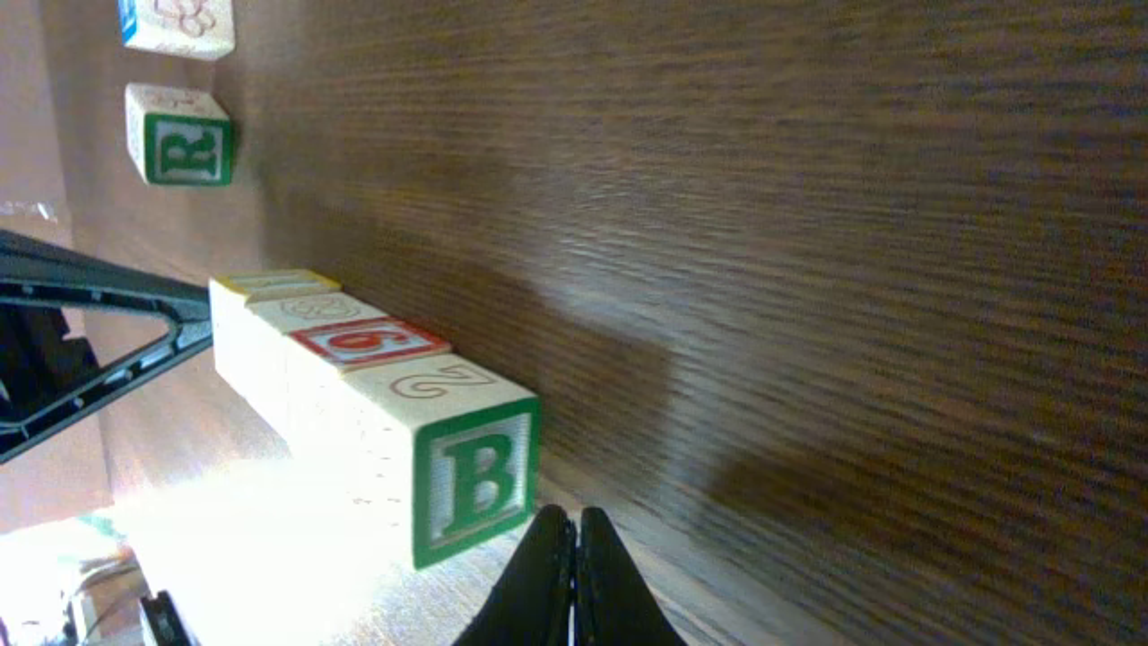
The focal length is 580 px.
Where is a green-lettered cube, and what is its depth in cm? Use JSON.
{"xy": [182, 135], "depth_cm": 22.6}
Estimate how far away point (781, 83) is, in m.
0.08
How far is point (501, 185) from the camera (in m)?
0.12
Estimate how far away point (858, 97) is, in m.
0.07
